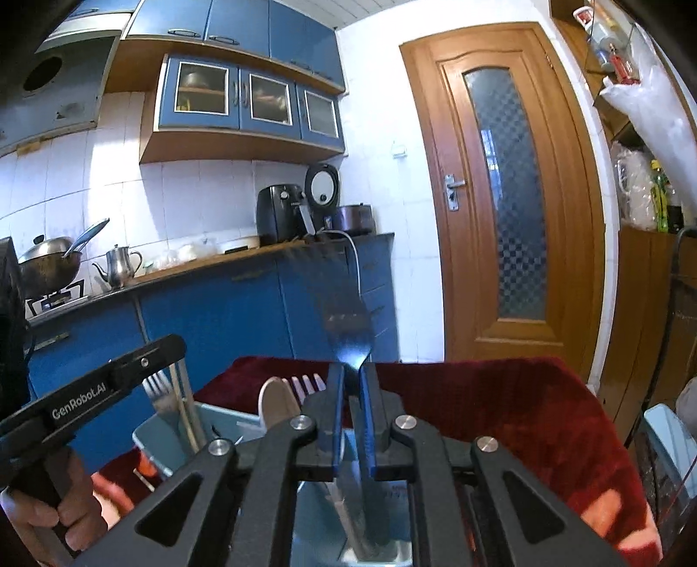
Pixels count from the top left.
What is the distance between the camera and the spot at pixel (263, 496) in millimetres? 47
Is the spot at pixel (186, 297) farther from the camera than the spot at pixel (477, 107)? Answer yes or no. no
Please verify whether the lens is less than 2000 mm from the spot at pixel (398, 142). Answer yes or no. yes
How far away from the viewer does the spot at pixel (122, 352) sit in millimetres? 465
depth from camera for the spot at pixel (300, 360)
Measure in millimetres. 459
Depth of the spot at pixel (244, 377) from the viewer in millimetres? 414
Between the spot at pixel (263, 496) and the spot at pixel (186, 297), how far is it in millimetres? 695
